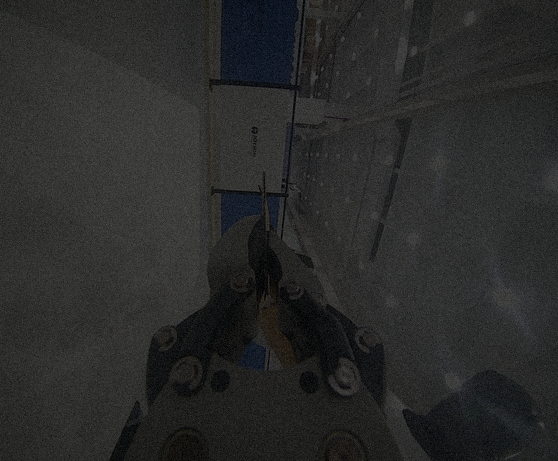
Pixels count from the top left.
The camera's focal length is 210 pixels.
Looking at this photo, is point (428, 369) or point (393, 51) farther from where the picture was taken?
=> Point (393, 51)
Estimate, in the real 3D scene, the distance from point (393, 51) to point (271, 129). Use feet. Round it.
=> 15 ft
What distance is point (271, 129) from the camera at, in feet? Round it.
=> 9 ft
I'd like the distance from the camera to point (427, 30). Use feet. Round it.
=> 13 ft
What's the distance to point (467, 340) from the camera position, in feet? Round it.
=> 11 ft
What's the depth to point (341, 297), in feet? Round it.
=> 21 ft
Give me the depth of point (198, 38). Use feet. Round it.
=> 7 ft
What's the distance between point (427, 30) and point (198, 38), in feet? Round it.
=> 17 ft
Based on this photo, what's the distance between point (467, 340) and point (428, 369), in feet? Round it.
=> 3 ft
